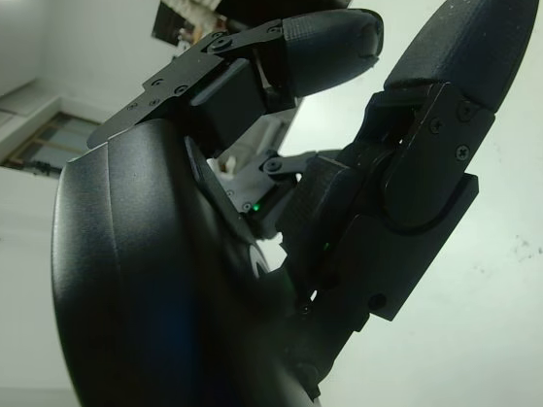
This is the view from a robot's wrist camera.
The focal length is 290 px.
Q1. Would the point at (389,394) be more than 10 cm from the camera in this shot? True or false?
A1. true

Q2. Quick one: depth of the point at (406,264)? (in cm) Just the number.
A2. 7.9

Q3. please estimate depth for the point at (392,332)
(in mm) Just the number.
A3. 263

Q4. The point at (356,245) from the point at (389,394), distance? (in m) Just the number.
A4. 0.252

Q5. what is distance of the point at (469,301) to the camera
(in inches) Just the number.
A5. 8.3

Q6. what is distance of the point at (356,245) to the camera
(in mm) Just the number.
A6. 75

